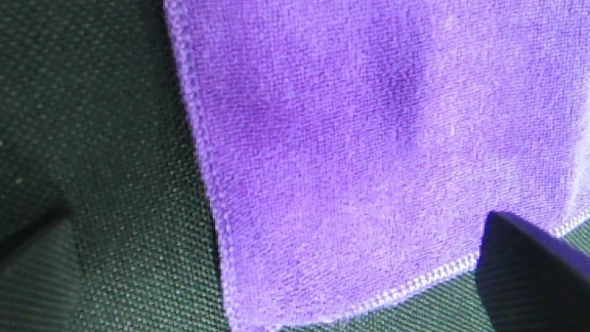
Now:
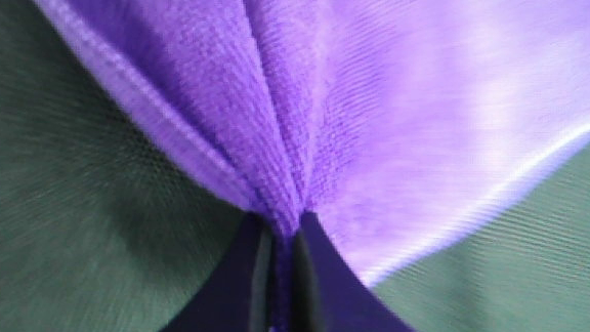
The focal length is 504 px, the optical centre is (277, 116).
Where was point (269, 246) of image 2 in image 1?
on the gripper
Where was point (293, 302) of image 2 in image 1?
on the gripper
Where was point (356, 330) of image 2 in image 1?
on the gripper
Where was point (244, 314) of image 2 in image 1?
on the gripper
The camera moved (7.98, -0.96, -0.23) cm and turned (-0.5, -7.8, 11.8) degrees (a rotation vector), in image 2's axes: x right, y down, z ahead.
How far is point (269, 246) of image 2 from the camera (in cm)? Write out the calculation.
Match in image 1: it moves with the camera, so can't triangulate
Depth ~ 10.1 cm
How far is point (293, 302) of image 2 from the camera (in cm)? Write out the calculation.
Match in image 1: it moves with the camera, so can't triangulate
Depth ~ 9.8 cm
